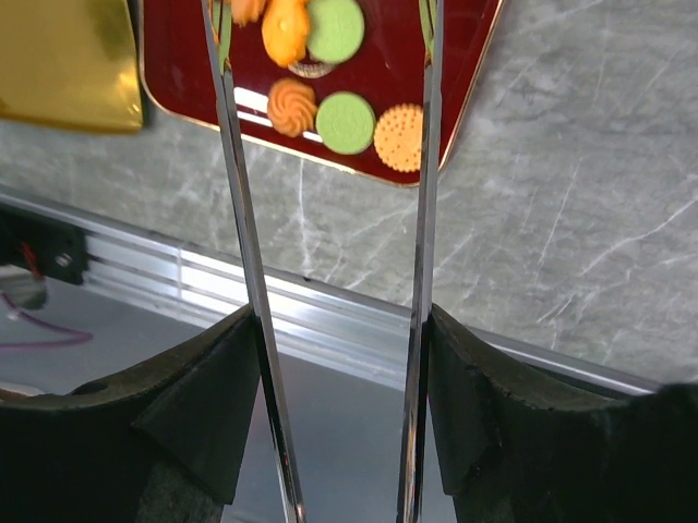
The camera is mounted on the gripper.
Measured in 3D, the distance from the point at x=127, y=204 to the point at x=23, y=311 is 235 mm.
When the point at x=23, y=311 and the point at x=127, y=204 are compared by camera distance, the farther is the point at x=23, y=311.
The estimated distance from the point at x=245, y=384 to the point at x=442, y=441 is 56 mm.
